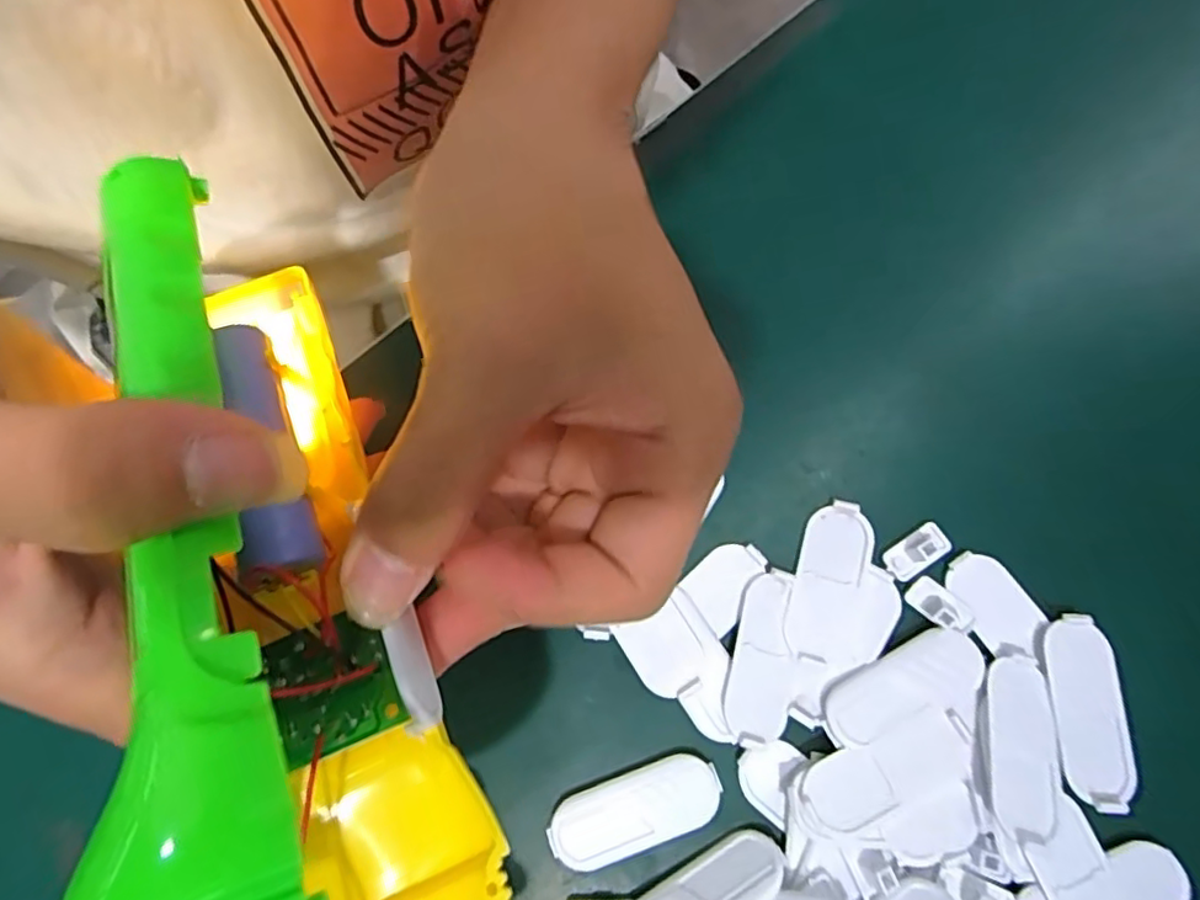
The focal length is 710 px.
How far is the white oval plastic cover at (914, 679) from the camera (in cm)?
20.4
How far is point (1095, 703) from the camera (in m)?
0.199
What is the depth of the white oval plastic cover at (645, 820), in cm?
20.5
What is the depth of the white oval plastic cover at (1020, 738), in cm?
19.8
